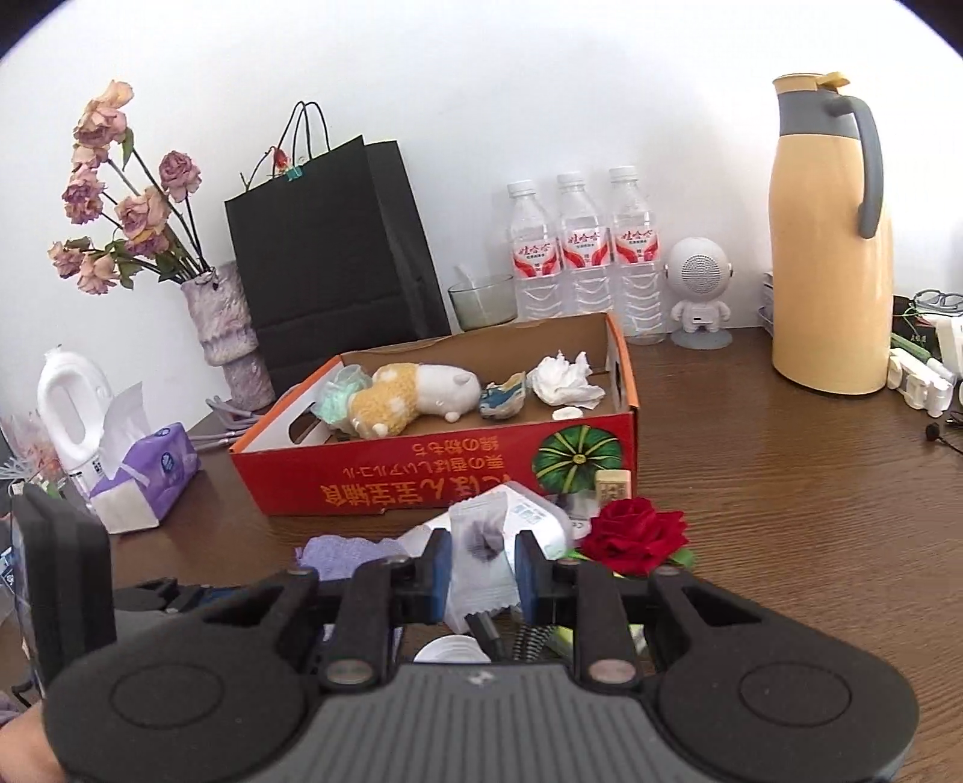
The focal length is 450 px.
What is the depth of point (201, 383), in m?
0.778
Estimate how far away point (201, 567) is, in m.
0.326
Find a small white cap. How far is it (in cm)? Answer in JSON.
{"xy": [516, 188], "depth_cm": 48.1}
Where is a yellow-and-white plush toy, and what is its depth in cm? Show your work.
Location: (402, 393)
Opposite edges: (348, 409), (477, 380)
Apparent span = √((477 − 348)² + (409 − 380)²) = 132 px
Actual span ≈ 13.2 cm
Distance = focal length × actual span ÷ apparent span = 450 × 13.2 ÷ 132 = 45.0 cm
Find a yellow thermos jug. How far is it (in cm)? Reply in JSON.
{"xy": [830, 235], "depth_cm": 27.4}
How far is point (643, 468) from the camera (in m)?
0.322
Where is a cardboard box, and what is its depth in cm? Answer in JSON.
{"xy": [292, 463], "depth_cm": 32.7}
